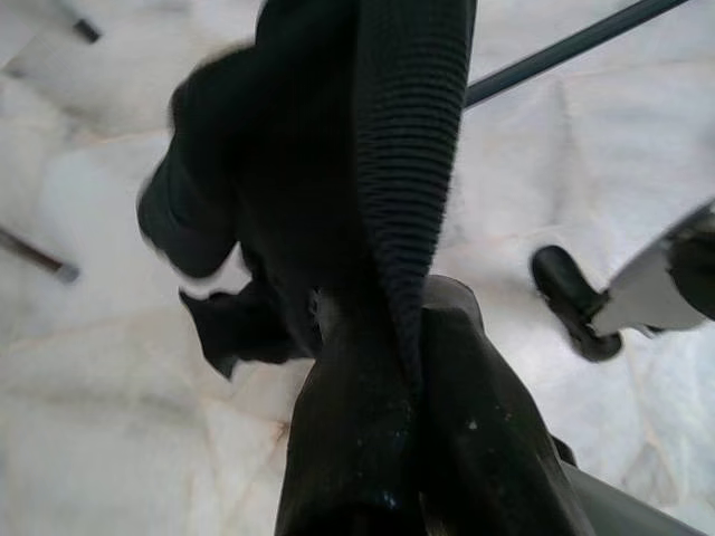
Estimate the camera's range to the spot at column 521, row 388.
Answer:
About 2.4 inches
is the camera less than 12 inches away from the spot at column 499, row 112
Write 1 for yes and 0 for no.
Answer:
0
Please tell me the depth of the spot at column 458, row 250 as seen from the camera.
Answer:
About 27.1 inches
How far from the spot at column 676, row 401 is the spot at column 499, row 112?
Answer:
About 20.3 inches
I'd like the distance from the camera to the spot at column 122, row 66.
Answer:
About 31.4 inches
